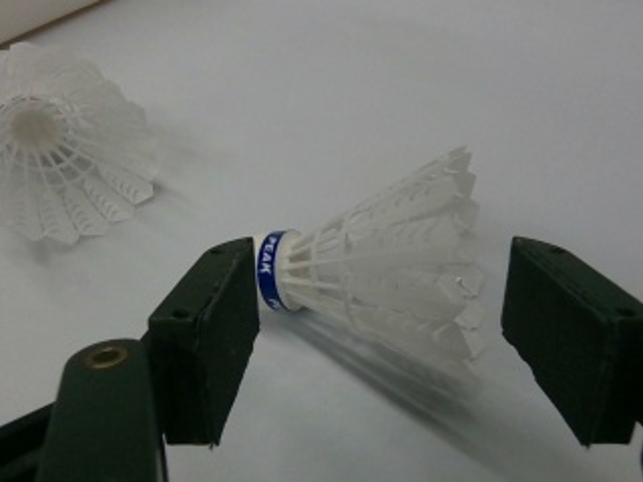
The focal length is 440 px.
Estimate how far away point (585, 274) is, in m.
0.081
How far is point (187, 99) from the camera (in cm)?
23.5
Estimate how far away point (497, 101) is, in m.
0.216
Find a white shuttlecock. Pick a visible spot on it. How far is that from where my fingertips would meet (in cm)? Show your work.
Where the fingertips would meet: pixel (379, 266), depth ≈ 11.2 cm
White shuttlecock: pixel (57, 145), depth ≈ 19.1 cm
Ahead = object depth - fingertip depth = 19.1 - 11.2 = 7.9 cm
Right of the fingertips ≈ -13.5 cm
Down from the fingertips ≈ -4.8 cm
Distance = √(ahead² + right² + down²) = √(7.9² + (-13.5)² + (-4.8)²) = 16.4 cm
